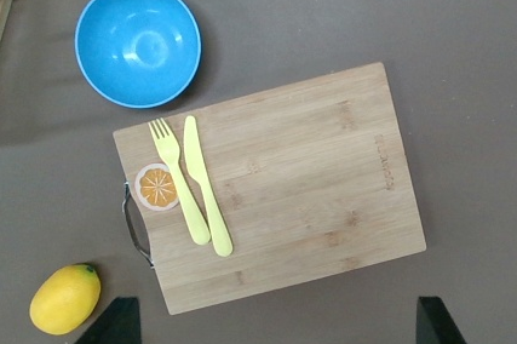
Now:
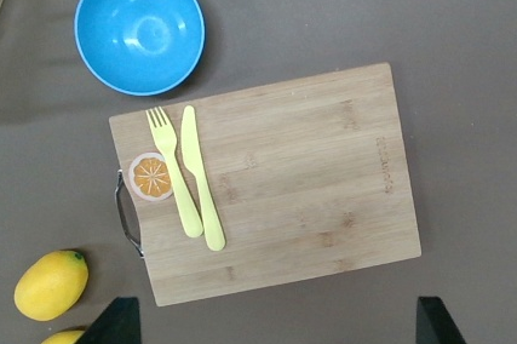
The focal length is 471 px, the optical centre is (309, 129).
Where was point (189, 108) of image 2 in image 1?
[190, 118]
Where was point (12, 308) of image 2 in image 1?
[28, 324]
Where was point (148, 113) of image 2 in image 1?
[150, 125]
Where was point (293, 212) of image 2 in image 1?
[298, 214]
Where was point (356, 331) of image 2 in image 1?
[367, 328]
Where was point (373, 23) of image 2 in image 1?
[364, 25]
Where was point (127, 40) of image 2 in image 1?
[127, 55]
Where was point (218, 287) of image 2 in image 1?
[228, 292]
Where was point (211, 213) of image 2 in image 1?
[217, 220]
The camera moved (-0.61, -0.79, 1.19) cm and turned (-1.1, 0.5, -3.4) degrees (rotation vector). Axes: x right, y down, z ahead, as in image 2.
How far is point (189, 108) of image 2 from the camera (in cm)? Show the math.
In image 1: (190, 118)
Lens distortion: small
Without the rotation = (190, 118) rotated by (1.1, -0.5, 3.4) degrees = (187, 102)
Disparity in y = 102 - 108 = -6 px, too small to triangulate
Depth ≈ 53.8 cm
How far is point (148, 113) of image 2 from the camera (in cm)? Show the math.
In image 1: (150, 125)
Lens distortion: small
Without the rotation = (150, 125) rotated by (1.1, -0.5, 3.4) degrees = (146, 106)
Disparity in y = 106 - 113 = -7 px, too small to triangulate
Depth ≈ 53.6 cm
